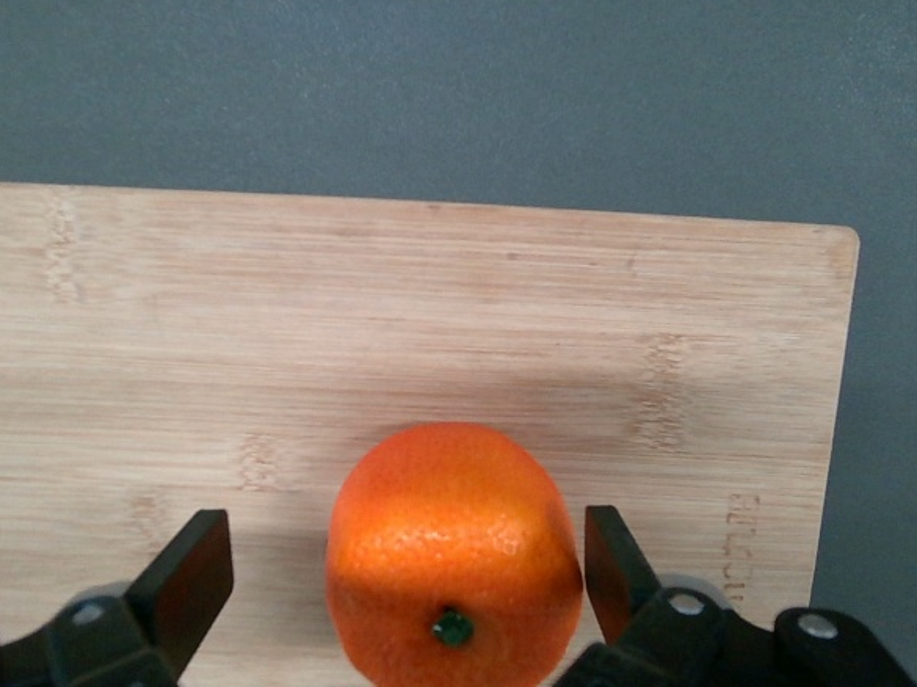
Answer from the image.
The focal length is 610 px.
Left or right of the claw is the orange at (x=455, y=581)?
Right.
